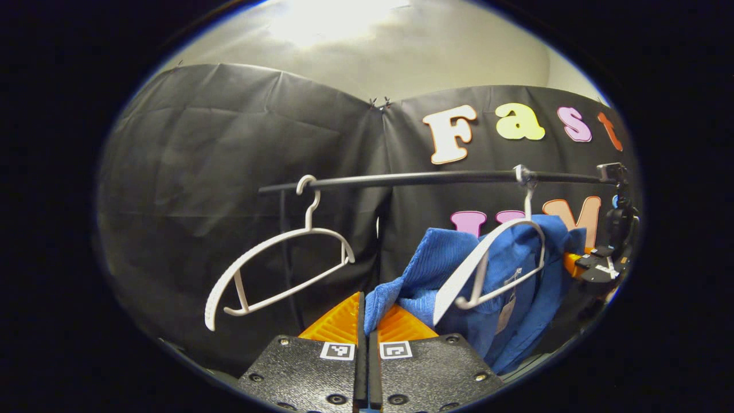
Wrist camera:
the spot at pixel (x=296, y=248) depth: 53.3 cm.
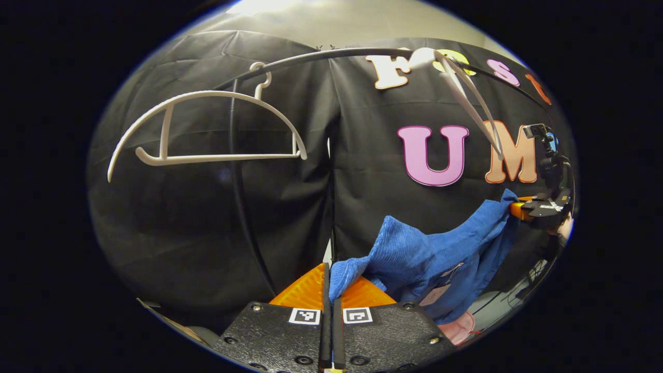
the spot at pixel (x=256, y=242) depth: 28.6 cm.
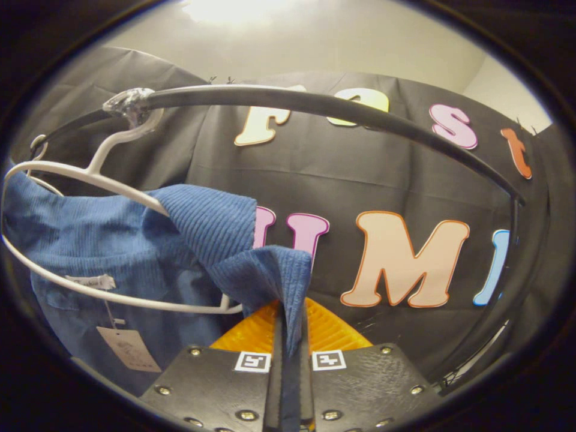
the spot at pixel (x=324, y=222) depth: 50.2 cm.
